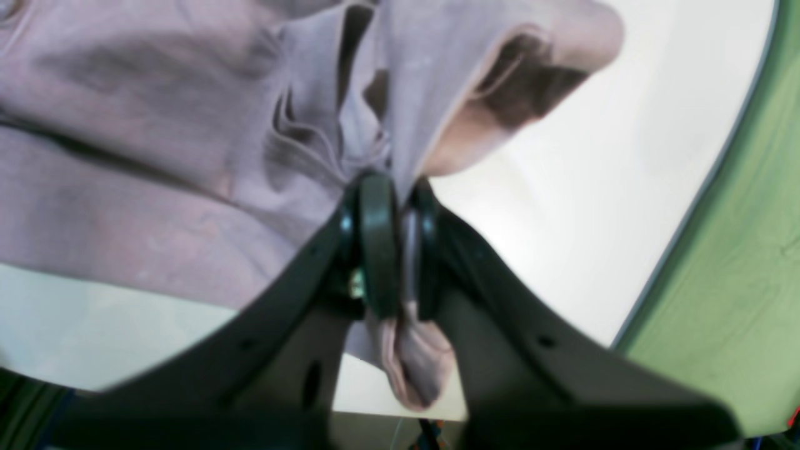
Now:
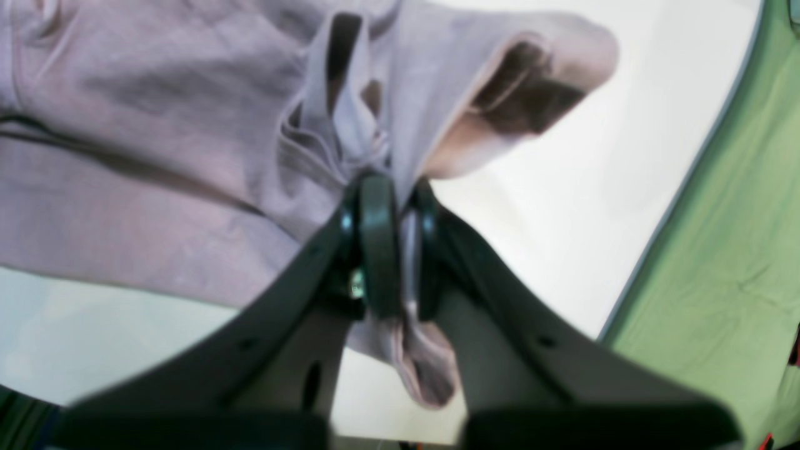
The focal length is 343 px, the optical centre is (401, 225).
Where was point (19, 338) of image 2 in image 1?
[17, 336]
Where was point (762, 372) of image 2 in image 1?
out of view
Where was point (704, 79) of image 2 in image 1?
[748, 29]
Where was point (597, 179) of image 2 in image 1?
[624, 149]
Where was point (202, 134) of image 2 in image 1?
[183, 114]
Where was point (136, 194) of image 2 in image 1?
[119, 184]
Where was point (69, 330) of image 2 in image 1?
[66, 327]
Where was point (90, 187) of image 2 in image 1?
[70, 177]
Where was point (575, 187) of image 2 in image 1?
[599, 158]
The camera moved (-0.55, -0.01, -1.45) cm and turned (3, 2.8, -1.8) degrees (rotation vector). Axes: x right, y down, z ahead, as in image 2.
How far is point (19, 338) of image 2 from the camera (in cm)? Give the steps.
Match in image 1: (17, 336)
Lens distortion: too large to triangulate
Estimated depth ≈ 15.0 cm
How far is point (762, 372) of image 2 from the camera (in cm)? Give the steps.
Match in image 1: out of view, so can't triangulate
Estimated depth ≈ 38.9 cm
